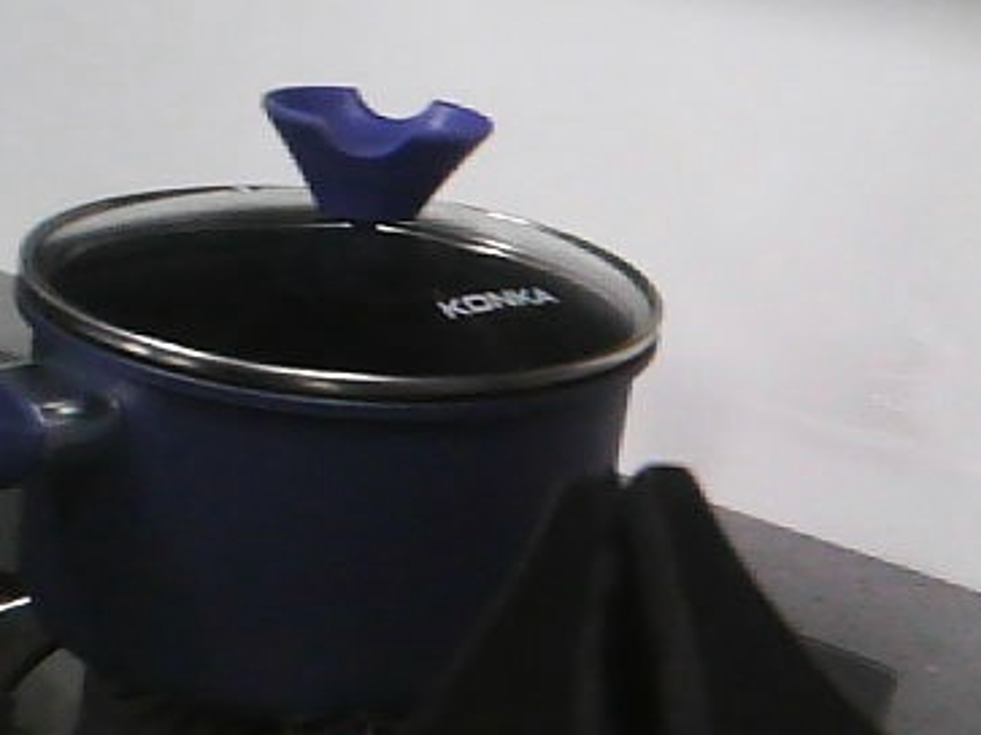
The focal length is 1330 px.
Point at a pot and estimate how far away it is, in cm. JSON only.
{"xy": [287, 433], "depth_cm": 28.6}
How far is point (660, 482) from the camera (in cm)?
10.6
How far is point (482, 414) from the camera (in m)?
0.29
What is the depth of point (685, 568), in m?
0.09
